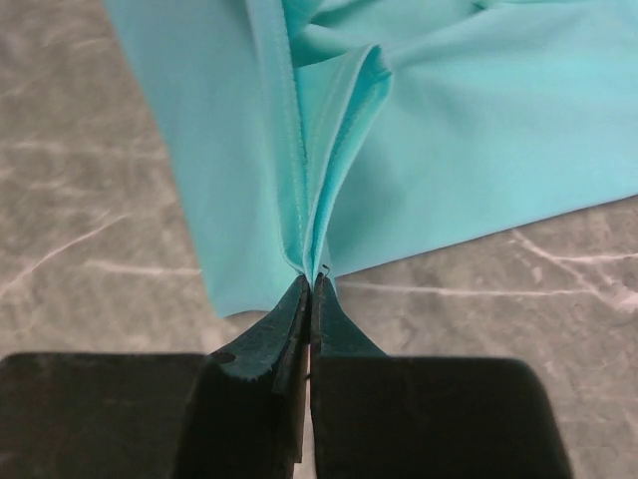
Prompt: I want to know how far point (31, 40) is from point (471, 21). Use millimetres.
Response: I'd say 286 mm.

Prompt: Give a pixel on the t-shirt, and its distance along the optical axis in millimetres.
Response: (478, 120), 224 mm

Prompt: Find the table and give the pixel.
Response: (99, 200)

